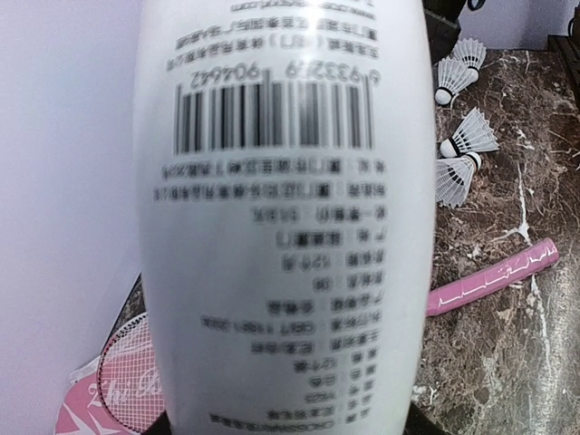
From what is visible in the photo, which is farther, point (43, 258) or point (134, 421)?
point (43, 258)

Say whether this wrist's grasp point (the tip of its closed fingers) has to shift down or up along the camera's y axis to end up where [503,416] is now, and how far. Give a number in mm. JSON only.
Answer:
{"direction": "down", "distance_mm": 130}

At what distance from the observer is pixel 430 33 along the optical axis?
202 mm

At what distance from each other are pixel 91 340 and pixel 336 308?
0.633 m

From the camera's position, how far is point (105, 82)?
0.477m

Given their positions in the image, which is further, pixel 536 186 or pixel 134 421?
pixel 134 421

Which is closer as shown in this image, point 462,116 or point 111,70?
point 462,116

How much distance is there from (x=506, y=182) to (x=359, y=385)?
1.287 ft

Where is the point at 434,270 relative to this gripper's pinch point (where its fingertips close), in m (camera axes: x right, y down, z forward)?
(0.167, 0.004, 0.224)

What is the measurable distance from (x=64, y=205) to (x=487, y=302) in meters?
0.628

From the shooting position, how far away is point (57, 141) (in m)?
0.425

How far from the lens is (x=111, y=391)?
0.407 metres

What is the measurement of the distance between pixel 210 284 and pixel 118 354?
1.710 feet

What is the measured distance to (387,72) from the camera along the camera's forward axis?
0.046 meters

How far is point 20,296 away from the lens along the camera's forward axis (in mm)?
387

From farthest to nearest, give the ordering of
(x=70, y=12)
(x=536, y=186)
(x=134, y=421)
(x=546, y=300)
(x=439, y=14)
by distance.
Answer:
(x=70, y=12) → (x=134, y=421) → (x=536, y=186) → (x=546, y=300) → (x=439, y=14)

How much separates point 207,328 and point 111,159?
571mm

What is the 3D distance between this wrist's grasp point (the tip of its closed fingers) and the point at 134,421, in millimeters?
410

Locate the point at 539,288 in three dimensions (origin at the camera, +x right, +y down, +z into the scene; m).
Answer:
(0.269, 0.073, 0.242)

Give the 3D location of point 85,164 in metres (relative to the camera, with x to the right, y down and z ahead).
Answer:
(-0.352, -0.097, 0.475)

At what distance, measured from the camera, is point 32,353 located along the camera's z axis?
1.301 ft

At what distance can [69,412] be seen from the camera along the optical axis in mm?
413

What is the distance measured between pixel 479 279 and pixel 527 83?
37.9 cm

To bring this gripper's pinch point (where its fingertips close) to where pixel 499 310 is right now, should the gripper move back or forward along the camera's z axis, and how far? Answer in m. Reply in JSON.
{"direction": "forward", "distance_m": 0.163}

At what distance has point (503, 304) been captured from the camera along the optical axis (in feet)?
0.841

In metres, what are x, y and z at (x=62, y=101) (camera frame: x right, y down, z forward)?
(-0.381, -0.202, 0.419)

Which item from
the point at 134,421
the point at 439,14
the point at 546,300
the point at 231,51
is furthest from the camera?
the point at 134,421
